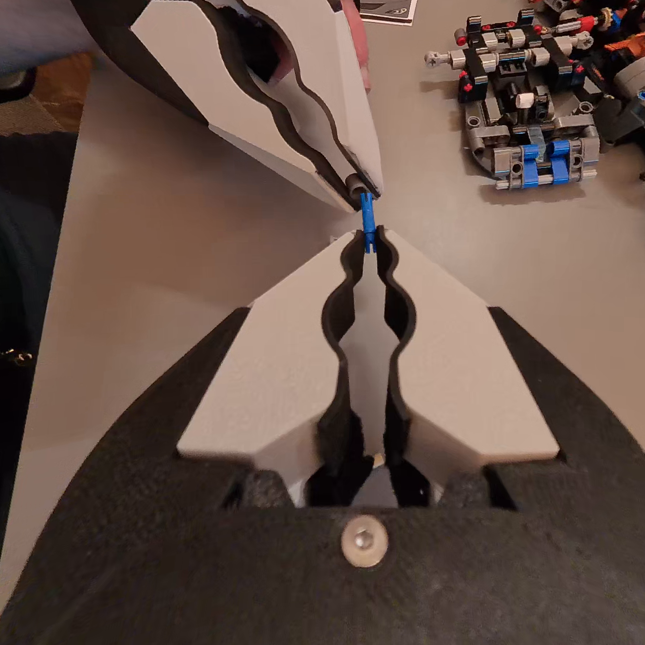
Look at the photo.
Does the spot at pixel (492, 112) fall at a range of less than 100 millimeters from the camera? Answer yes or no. no
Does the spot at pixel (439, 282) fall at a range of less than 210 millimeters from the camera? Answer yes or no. yes
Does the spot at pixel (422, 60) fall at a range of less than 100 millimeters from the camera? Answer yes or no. no
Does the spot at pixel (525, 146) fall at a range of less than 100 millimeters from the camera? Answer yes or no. no
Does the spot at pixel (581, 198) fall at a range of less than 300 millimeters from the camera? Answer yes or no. yes
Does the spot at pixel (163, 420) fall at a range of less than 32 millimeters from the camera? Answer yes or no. no
